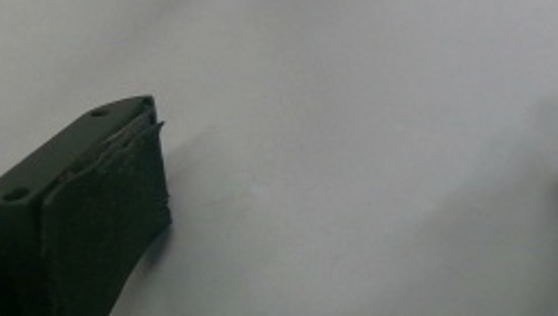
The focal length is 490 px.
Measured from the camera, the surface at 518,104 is 10 centimetres away.
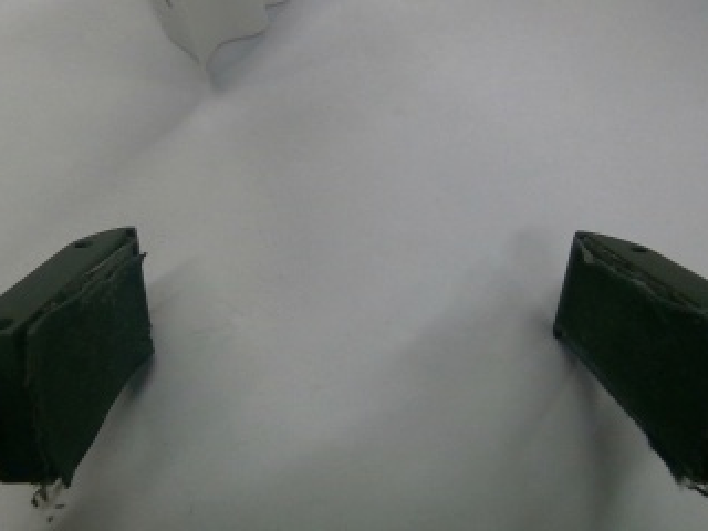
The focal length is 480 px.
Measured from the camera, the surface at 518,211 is 12 centimetres away.
